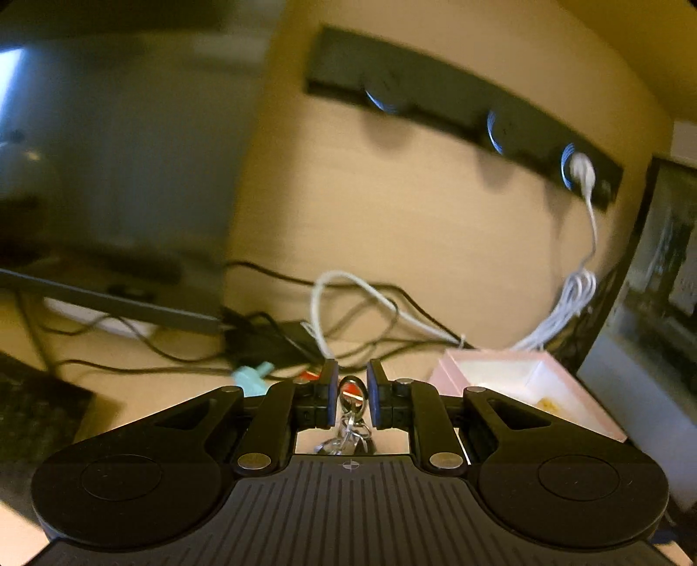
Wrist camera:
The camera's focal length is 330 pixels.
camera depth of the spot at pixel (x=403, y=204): 0.381 m.
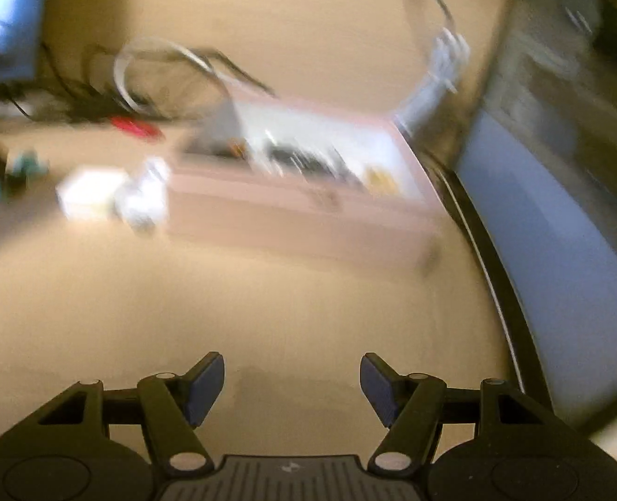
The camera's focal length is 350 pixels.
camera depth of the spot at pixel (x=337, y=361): 0.210 m.
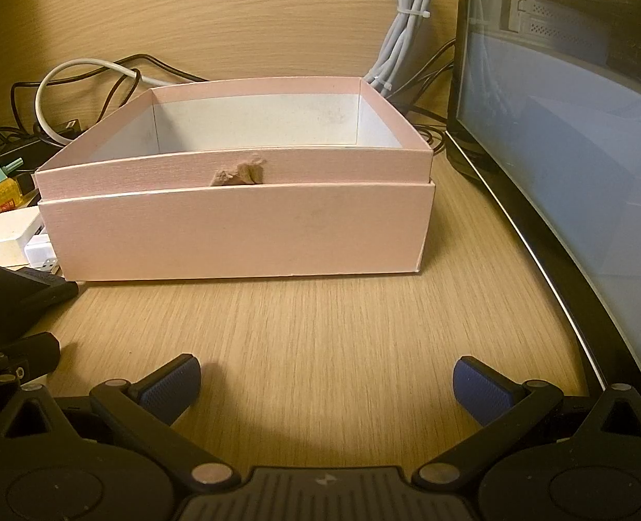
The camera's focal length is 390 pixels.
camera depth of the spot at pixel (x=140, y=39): 0.354 m.
